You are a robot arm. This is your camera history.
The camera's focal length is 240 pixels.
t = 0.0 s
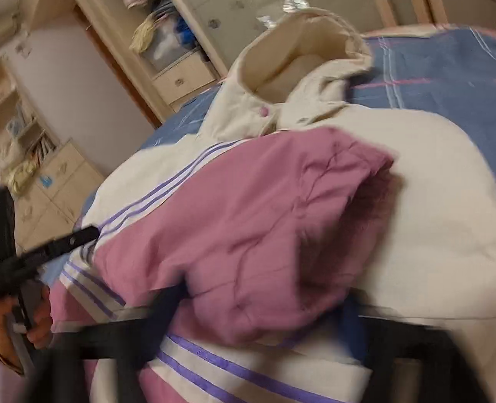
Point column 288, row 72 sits 38.5 centimetres from the camera.
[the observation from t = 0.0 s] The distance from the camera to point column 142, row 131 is 225.2 centimetres.
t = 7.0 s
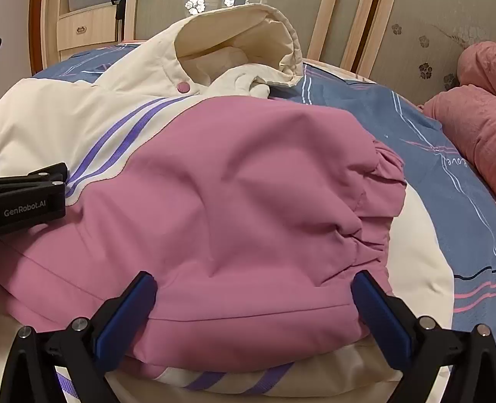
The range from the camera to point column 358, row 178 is 12.1 centimetres.
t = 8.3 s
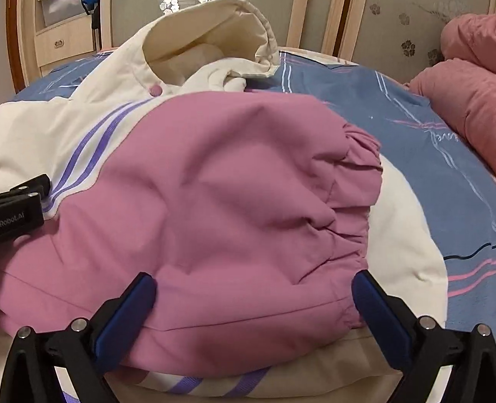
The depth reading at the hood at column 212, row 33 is 33.6 centimetres.
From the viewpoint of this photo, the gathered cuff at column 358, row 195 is 11.6 centimetres away.
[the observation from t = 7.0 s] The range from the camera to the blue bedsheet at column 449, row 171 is 35.3 centimetres.
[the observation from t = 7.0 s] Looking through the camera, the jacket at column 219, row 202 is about 11.7 centimetres away.
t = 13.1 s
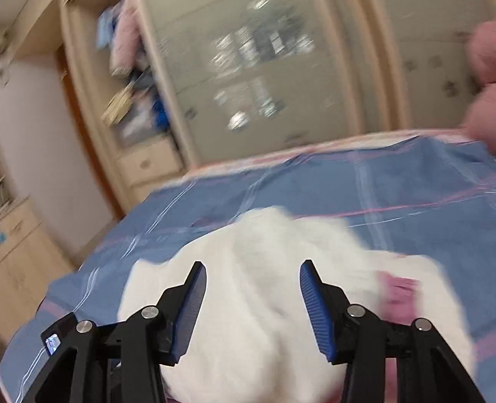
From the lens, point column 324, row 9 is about 67.9 centimetres away.
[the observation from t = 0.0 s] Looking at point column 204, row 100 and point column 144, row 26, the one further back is point column 144, row 26.
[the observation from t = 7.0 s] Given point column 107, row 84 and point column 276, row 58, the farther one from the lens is point column 276, row 58.
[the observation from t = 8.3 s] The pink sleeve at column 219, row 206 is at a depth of 11.2 centimetres.
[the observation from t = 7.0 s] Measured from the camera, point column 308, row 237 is 11.4 centimetres away.
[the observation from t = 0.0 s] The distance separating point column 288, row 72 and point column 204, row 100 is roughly 46.8 centimetres.
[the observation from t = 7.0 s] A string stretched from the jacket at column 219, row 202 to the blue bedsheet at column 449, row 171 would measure 49.3 centimetres.
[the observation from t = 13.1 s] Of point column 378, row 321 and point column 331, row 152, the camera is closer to point column 378, row 321.
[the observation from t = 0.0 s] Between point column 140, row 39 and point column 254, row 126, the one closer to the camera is point column 254, row 126.
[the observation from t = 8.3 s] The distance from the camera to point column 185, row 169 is 11.4 centimetres.
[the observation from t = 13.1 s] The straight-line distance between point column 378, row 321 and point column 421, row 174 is 61.1 centimetres.
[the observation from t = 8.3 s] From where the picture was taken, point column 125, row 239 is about 11.1 centimetres away.
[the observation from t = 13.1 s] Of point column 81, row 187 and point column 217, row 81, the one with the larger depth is point column 81, row 187.
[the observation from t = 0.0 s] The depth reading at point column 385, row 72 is 35.9 centimetres.
